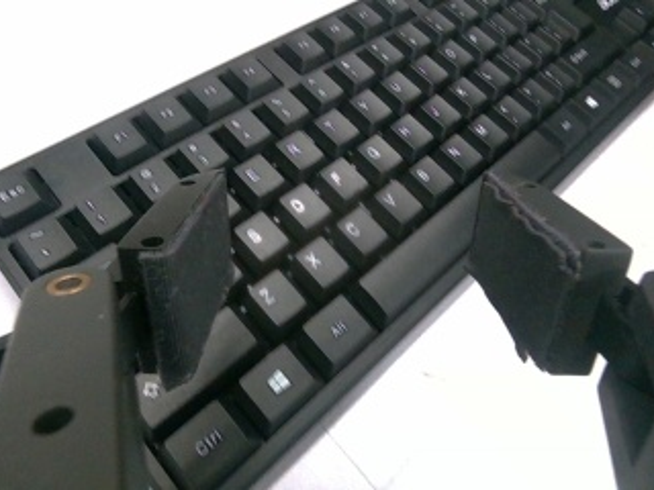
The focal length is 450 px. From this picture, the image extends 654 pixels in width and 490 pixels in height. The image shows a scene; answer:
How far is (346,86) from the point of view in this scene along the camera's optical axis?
18.3 centimetres

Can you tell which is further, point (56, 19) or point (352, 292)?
point (56, 19)

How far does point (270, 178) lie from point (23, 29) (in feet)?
0.479

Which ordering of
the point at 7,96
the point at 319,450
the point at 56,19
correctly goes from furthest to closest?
the point at 56,19 → the point at 7,96 → the point at 319,450

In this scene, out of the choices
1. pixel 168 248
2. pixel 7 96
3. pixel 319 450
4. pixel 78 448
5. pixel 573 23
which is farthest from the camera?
pixel 573 23

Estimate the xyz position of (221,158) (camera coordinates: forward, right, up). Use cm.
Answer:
(15.4, -3.7, 3.0)

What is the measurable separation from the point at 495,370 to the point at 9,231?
16.5 cm

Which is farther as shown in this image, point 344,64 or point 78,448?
point 344,64

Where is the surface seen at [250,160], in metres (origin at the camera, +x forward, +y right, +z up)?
(0.155, -0.027, 0.030)

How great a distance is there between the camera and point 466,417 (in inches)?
5.76

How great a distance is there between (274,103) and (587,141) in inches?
5.46

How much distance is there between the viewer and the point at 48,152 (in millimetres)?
148

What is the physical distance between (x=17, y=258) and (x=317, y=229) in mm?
92

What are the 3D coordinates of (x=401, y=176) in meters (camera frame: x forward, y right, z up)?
(0.169, 0.028, 0.026)

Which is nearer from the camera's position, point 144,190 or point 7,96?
point 144,190

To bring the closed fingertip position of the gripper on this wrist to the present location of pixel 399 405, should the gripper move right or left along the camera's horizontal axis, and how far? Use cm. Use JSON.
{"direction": "right", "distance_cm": 2.0}

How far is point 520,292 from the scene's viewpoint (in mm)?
91

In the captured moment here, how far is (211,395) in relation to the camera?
12.3 cm

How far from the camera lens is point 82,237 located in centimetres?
13.8

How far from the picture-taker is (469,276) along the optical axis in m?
0.171

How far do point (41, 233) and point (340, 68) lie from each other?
0.126 meters

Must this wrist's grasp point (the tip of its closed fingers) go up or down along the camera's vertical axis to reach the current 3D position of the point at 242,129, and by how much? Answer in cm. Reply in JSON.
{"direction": "up", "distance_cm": 3.7}

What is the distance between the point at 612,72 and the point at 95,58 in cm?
24.3

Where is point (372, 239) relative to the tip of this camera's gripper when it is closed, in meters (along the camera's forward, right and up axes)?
(0.042, 0.012, -0.003)

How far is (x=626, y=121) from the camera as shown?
0.756 feet

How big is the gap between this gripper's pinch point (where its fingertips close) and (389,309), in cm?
4.4

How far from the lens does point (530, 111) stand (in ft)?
0.645
